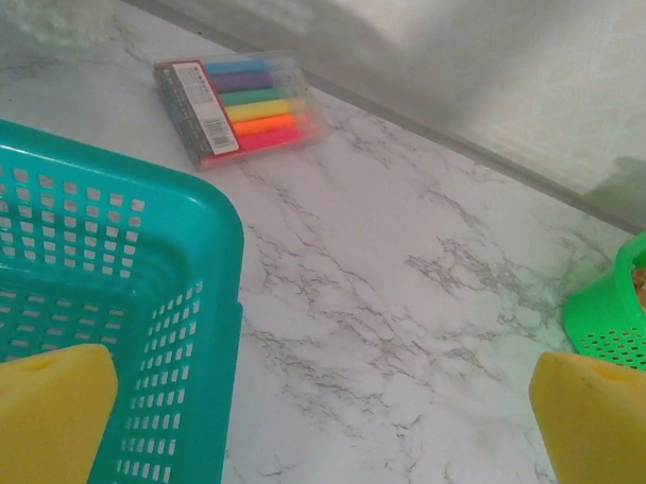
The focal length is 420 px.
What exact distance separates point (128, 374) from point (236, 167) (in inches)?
7.25

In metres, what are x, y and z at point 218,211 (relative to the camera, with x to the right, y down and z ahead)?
(-0.053, -0.015, 0.209)

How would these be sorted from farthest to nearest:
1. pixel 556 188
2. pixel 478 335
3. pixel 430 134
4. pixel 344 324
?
pixel 556 188 → pixel 430 134 → pixel 478 335 → pixel 344 324

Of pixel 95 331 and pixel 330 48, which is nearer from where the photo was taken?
pixel 95 331

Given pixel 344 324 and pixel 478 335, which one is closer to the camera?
pixel 344 324

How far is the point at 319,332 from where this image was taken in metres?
0.328

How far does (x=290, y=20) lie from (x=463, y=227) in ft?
0.919

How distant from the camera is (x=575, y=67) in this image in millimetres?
424

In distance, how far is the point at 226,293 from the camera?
0.197 meters

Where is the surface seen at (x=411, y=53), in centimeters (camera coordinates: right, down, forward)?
(9.2, -19.6, 43.1)

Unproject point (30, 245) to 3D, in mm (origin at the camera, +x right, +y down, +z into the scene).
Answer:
(-167, 2, 234)

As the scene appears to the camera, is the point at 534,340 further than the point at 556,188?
No

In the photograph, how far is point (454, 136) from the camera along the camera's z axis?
20.29 inches

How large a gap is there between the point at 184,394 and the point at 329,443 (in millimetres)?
153

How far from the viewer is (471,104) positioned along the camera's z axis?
0.482m

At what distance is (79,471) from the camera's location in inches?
3.30

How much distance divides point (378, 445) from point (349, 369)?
0.193ft

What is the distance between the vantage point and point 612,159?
1.759ft

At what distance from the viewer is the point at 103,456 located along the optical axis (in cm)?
23.2

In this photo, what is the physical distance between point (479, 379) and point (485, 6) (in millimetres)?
342

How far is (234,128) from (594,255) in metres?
0.488

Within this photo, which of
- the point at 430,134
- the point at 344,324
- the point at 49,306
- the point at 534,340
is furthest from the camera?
the point at 430,134

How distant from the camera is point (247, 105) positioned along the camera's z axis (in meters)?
0.362
